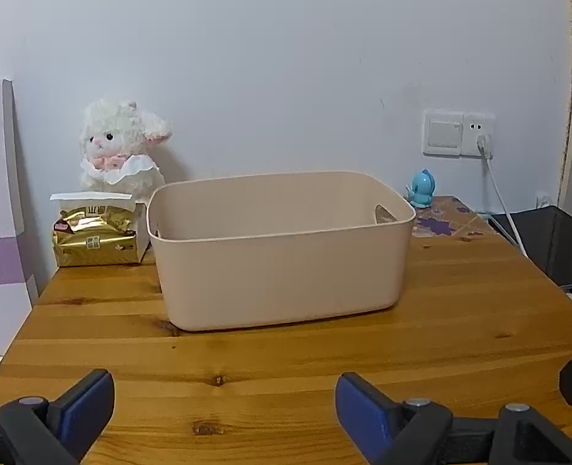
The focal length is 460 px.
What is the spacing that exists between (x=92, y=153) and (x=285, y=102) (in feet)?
1.18

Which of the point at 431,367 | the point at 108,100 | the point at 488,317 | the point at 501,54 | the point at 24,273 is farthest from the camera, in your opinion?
the point at 501,54

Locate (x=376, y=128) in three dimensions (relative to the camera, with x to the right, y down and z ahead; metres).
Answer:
(0.180, -0.205, 0.870)

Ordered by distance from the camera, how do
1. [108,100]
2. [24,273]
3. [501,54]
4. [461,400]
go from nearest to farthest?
[461,400] < [108,100] < [24,273] < [501,54]

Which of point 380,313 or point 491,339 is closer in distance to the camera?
point 491,339

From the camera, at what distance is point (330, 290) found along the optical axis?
1.610 feet

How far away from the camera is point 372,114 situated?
2.818 ft

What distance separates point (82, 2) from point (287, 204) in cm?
52.7

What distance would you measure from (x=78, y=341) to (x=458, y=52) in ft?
2.78

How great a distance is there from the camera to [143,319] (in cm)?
51.8

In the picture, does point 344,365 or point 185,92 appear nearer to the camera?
point 344,365

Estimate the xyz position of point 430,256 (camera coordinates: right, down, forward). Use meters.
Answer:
(0.223, 0.034, 0.677)

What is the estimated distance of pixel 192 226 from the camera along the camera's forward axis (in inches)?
24.79

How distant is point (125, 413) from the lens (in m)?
0.38

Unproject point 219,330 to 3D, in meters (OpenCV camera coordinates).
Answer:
(-0.074, 0.110, 0.502)

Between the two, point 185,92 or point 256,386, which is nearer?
point 256,386

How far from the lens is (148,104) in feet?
2.60

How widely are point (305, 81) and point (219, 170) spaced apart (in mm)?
236

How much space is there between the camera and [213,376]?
43.0 cm

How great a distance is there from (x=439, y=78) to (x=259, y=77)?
1.183 ft

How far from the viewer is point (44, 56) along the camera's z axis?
0.72 metres

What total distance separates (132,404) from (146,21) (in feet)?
2.14

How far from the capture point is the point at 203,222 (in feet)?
2.08
